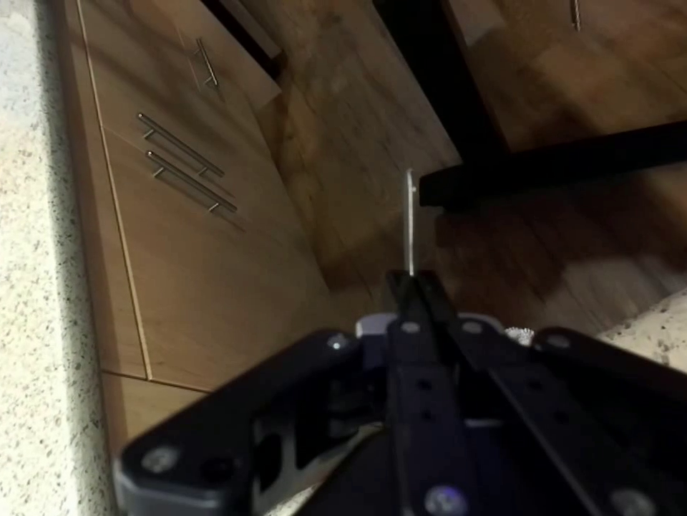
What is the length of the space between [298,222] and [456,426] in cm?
127.1

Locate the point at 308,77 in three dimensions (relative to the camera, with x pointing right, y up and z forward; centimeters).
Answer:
(-11.3, 57.9, 167.7)

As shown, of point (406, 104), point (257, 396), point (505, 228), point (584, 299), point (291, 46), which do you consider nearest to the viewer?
point (257, 396)

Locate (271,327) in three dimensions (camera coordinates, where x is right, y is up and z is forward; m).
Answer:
(-0.116, -0.112, 0.840)

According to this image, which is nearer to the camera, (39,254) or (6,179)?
(39,254)

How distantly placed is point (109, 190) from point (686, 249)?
1023 millimetres

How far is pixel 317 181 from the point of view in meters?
1.50

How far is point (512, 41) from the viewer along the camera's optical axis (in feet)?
4.54

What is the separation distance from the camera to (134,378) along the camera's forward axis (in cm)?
50.0

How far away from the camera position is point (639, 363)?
0.12 metres

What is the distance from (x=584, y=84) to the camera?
4.093 ft

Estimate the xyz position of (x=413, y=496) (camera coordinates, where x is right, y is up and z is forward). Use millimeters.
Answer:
(9, -32, 70)

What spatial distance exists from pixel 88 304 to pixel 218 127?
80.6 cm

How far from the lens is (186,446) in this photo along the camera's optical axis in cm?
8.8

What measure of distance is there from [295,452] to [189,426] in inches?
1.17

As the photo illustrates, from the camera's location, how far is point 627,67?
1214mm

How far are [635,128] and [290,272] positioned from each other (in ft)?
2.63

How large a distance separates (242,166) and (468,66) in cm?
57.8

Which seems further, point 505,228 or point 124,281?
point 505,228

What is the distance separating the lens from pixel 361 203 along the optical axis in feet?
4.59

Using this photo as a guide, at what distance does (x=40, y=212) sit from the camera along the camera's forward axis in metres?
0.51

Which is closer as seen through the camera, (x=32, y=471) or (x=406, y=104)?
(x=32, y=471)

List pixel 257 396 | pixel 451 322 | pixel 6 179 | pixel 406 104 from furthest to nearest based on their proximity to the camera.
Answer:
pixel 406 104
pixel 6 179
pixel 451 322
pixel 257 396
